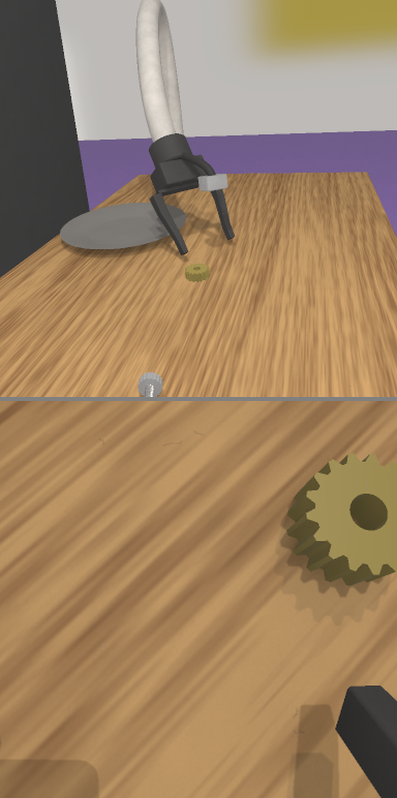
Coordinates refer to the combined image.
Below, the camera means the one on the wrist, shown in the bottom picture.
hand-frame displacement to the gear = right by 6.4 cm, then up by 4.0 cm, then forward by 4.0 cm
